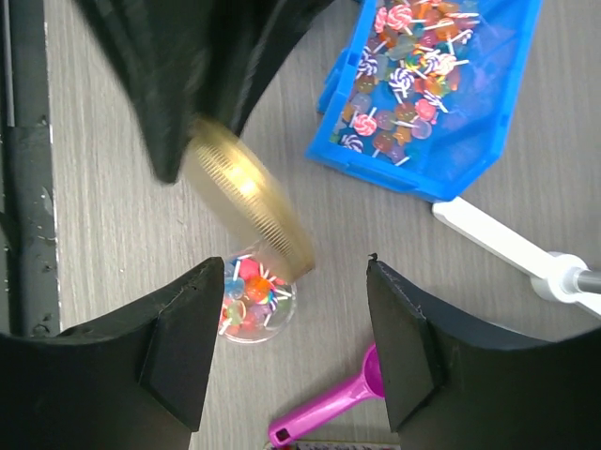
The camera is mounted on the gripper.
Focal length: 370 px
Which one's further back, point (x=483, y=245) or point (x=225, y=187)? Point (x=483, y=245).
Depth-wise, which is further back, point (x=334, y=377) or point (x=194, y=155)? Point (x=334, y=377).
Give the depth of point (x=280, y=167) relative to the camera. 15.3 in.
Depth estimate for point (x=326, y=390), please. 15.4 in.
